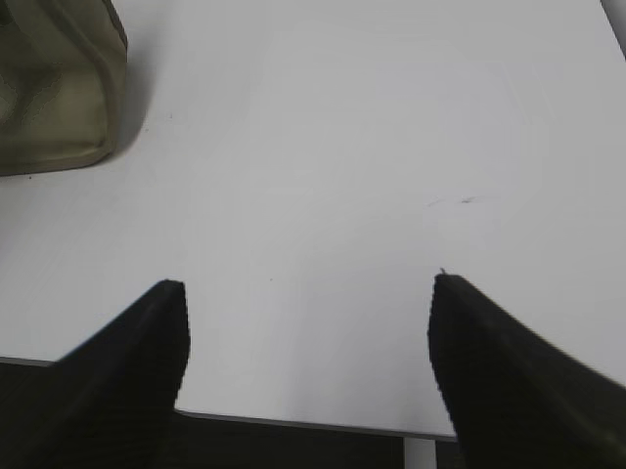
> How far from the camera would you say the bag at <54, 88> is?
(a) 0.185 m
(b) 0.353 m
(b) 0.353 m
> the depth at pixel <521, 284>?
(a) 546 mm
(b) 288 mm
(b) 288 mm
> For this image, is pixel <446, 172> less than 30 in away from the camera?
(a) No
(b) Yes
(b) Yes
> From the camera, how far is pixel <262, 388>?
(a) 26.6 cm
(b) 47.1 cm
(a) 26.6 cm
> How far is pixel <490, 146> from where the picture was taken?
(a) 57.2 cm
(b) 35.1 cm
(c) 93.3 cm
(b) 35.1 cm
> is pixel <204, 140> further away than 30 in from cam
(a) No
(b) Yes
(a) No
